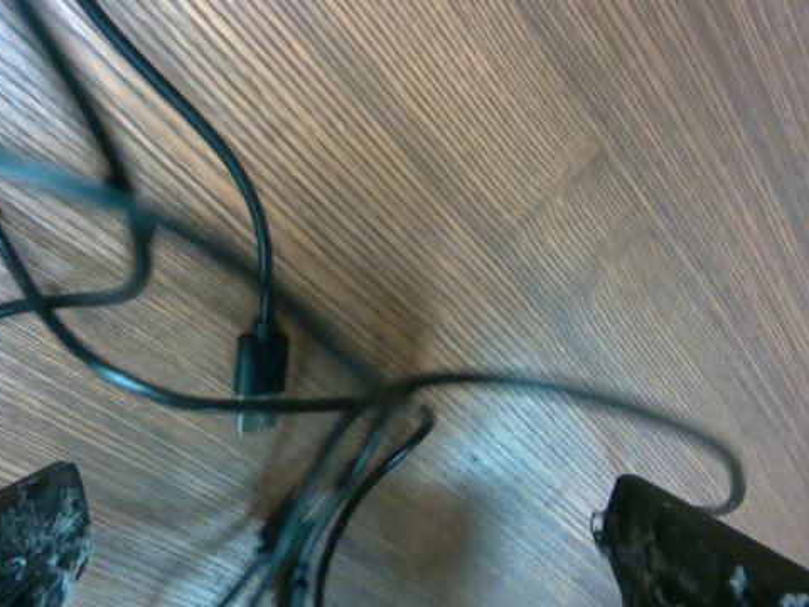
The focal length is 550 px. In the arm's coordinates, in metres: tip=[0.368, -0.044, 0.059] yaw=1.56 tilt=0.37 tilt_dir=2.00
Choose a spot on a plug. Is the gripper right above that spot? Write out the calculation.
Plug: pixel (263, 343)
Spot straight below the gripper: (269, 353)
Gap right in the picture ≈ -0.002 m
Gap up in the picture ≈ 0.003 m
Picture right, in the arm's axes = (cos(yaw), sin(yaw)) = (cos(1.56), sin(1.56)) = (0.011, 1.000)
Picture up, in the arm's axes = (-sin(yaw), cos(yaw)) = (-1.000, 0.011)
Move = gap right * picture right + gap up * picture up = -0.002 * (0.011, 1.000) + 0.003 * (-1.000, 0.011) = (-0.003, -0.002) m
Goal = tip + move = (0.368, -0.044) + (-0.003, -0.002) = (0.365, -0.046) m
Length of the move = sqrt((-0.003)^2 + (-0.002)^2) = 0.004 m
Lined up (within 0.02 m)? 0.004 < 0.02, so yes
